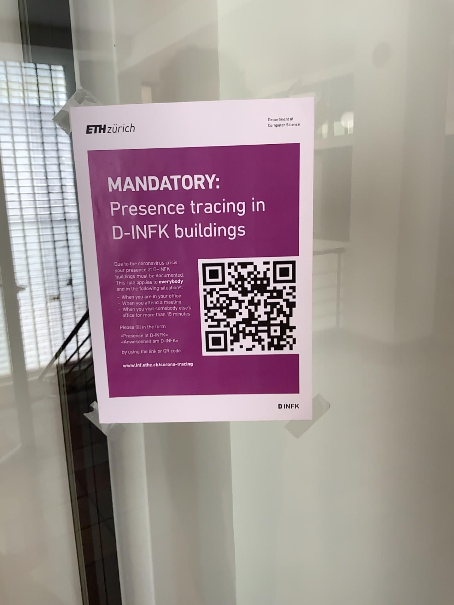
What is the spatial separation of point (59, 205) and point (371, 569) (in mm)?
952

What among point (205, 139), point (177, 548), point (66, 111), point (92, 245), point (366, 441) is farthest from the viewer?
point (177, 548)

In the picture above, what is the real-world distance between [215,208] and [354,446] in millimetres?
731

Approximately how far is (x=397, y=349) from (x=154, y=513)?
0.57 meters

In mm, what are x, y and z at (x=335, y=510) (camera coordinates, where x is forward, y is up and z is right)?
(1069, -453, 231)

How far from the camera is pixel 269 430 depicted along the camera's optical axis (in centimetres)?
113

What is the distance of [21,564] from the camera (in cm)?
138

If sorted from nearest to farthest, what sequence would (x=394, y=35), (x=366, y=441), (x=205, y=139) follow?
(x=205, y=139) < (x=394, y=35) < (x=366, y=441)

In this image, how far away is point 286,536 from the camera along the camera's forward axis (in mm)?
1157

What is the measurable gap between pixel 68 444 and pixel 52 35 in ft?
2.42

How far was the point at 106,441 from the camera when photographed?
102 cm

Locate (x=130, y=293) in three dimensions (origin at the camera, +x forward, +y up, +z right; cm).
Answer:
(47, 0, -9)

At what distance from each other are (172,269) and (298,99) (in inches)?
8.1

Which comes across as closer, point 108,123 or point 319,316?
point 108,123

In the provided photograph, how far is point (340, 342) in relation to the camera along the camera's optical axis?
0.99 m

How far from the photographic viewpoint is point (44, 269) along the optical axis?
104cm

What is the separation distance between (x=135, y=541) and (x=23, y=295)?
0.58 meters

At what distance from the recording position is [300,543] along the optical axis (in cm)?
114

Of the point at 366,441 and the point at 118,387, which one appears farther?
the point at 366,441

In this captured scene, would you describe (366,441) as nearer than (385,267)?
No

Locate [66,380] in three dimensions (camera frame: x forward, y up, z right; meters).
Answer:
(0.99, -0.17, -0.31)

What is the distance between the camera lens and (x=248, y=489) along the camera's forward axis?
47.3 inches

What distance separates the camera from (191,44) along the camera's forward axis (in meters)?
0.96
